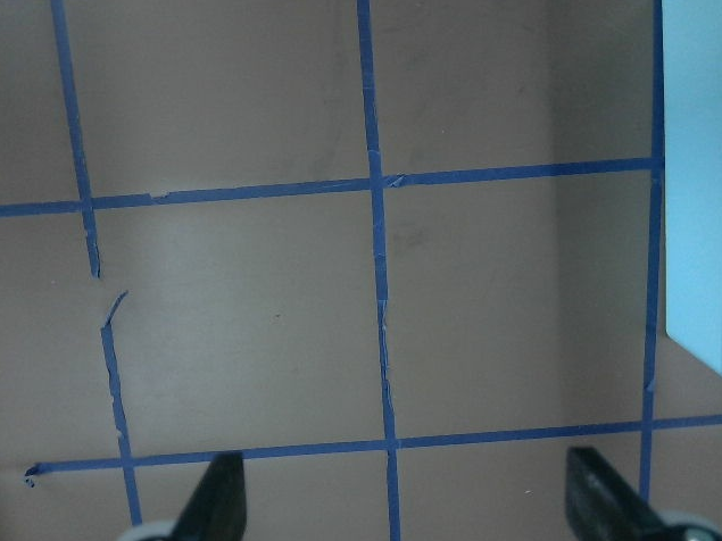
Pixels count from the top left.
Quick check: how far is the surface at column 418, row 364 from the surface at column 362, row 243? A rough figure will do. about 12cm
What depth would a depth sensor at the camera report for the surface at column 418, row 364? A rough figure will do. about 48cm
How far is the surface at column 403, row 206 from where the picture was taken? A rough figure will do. about 45cm
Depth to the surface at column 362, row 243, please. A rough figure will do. about 46cm
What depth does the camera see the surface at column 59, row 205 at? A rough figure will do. about 45cm
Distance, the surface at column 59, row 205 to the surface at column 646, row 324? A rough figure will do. about 53cm
